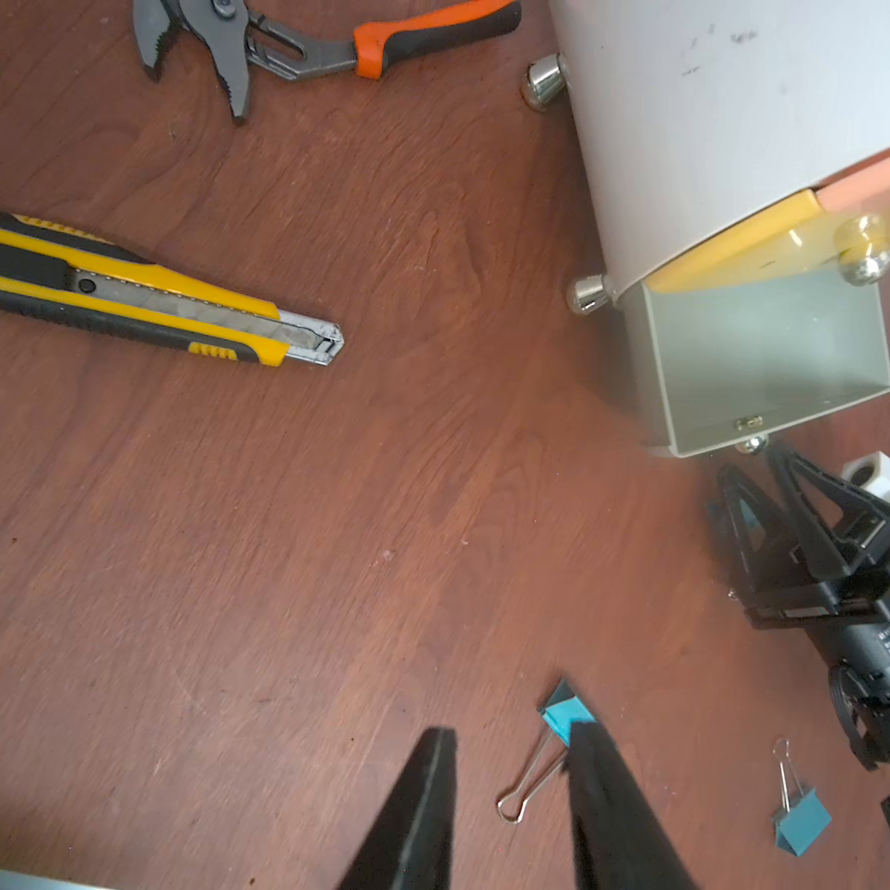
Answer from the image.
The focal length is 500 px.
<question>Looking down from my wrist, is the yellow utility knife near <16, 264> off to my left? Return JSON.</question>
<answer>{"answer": true}</answer>
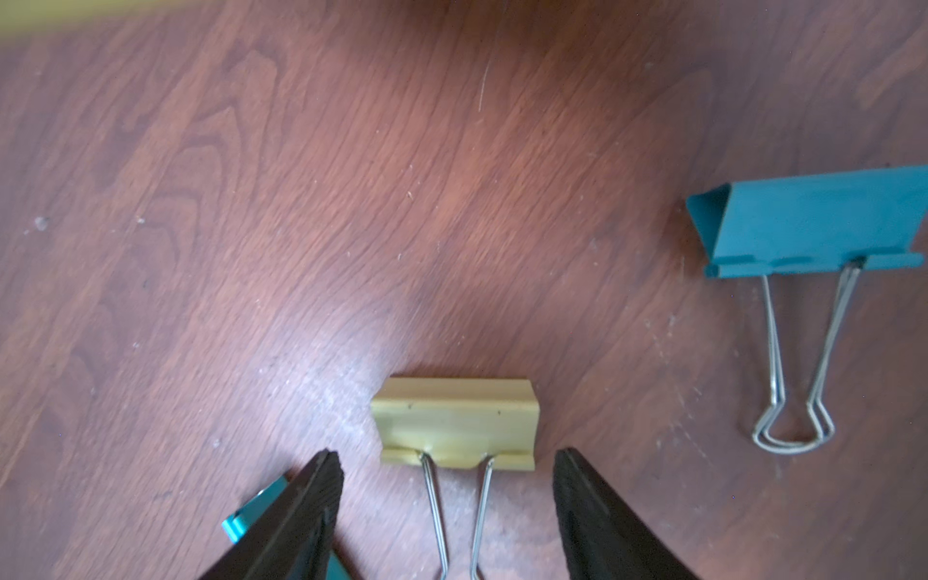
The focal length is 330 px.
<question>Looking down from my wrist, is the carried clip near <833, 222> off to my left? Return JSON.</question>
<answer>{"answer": false}</answer>
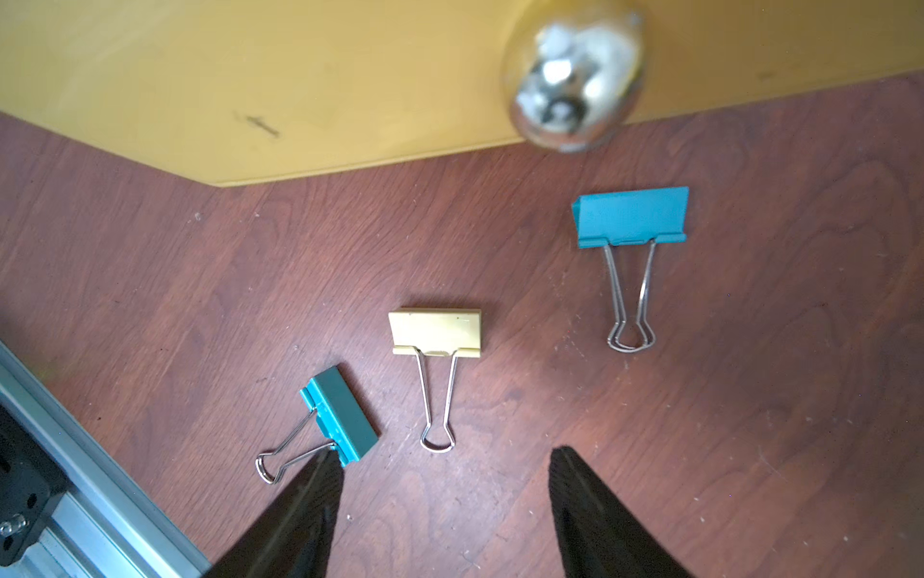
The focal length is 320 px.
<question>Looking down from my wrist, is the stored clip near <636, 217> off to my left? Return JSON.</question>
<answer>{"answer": false}</answer>
